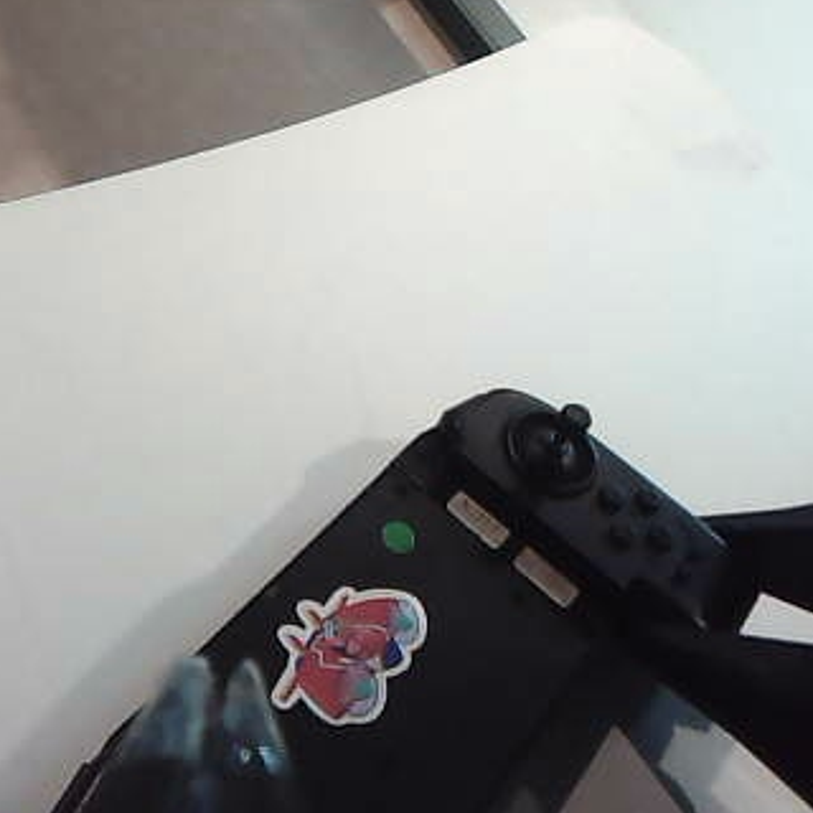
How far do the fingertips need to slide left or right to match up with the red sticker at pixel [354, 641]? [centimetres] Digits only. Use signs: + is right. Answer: +1.5
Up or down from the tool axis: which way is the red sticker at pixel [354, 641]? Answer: down
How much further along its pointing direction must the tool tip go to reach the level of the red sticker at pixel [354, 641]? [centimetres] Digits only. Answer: 16.2
